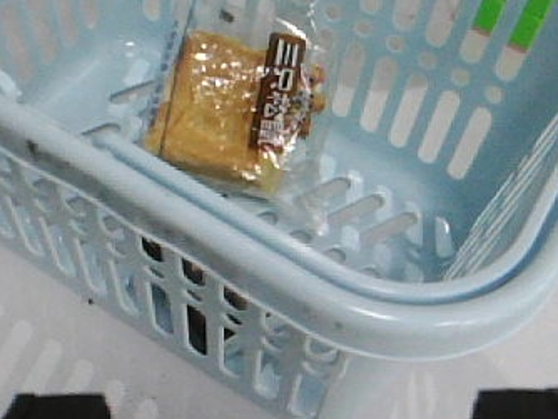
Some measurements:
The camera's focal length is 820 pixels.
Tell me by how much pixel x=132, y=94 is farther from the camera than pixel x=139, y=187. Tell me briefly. By about 26 cm.
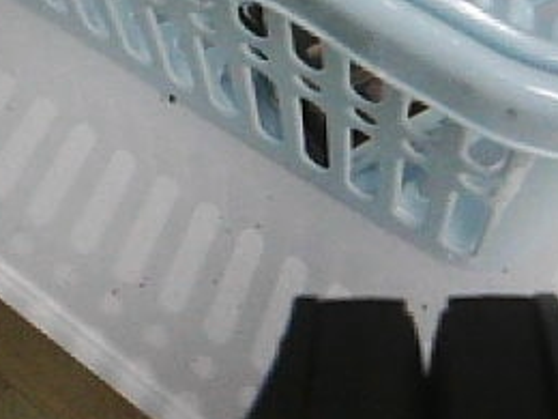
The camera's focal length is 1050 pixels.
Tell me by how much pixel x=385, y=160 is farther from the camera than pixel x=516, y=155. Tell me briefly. By about 6 cm.
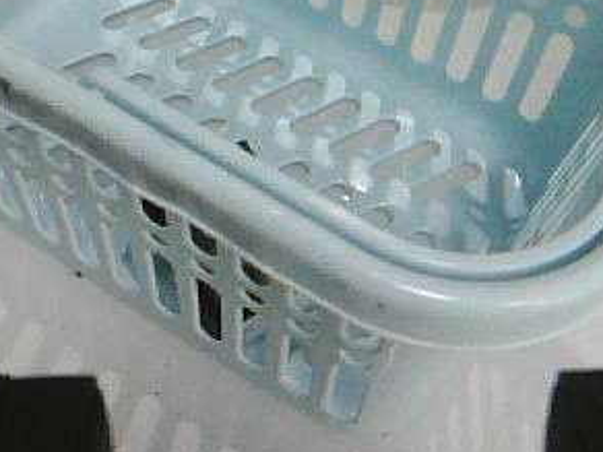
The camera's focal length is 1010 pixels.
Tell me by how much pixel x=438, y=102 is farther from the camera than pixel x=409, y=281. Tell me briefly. By about 25 cm.
